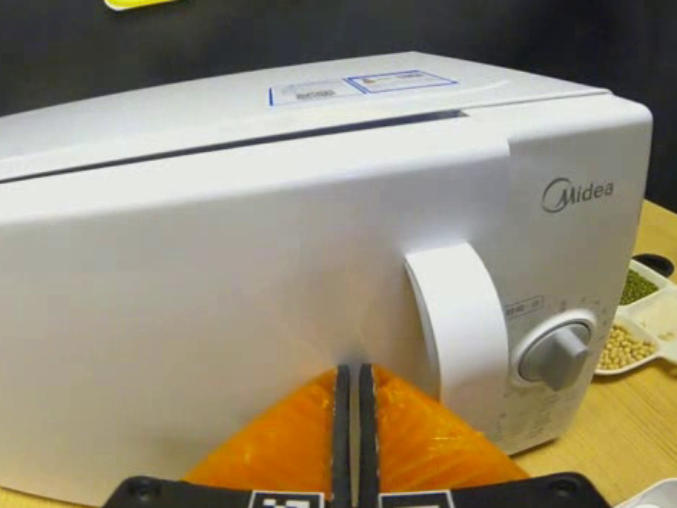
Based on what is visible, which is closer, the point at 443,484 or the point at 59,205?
the point at 443,484

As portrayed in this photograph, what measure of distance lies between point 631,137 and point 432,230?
0.269 feet

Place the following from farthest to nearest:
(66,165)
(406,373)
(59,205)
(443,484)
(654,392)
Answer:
1. (654,392)
2. (406,373)
3. (66,165)
4. (59,205)
5. (443,484)

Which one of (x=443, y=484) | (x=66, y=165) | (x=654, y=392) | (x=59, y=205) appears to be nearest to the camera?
(x=443, y=484)

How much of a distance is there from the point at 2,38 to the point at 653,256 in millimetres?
786

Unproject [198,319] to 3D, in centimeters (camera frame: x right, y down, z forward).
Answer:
(-4.1, 2.3, 13.2)

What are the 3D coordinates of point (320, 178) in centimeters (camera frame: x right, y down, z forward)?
(-0.5, -2.2, 11.5)

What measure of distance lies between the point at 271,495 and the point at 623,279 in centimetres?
16.5

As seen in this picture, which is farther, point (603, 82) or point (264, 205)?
point (603, 82)

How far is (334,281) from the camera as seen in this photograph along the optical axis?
132mm

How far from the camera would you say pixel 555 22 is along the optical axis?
504 millimetres

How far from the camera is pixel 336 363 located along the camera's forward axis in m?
0.151

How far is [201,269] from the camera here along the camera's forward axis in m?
0.122

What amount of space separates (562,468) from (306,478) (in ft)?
0.747

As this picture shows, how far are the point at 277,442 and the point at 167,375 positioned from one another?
55 mm

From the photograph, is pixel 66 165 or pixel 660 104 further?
pixel 660 104

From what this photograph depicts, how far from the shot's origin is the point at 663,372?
28.1cm

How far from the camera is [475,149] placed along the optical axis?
12.0 centimetres

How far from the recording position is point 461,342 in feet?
0.405

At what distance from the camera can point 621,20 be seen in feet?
1.655

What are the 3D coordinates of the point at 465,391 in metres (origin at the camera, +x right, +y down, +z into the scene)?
(0.037, 0.048, 0.130)

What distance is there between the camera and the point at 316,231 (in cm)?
12.2

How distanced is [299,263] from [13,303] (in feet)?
0.309
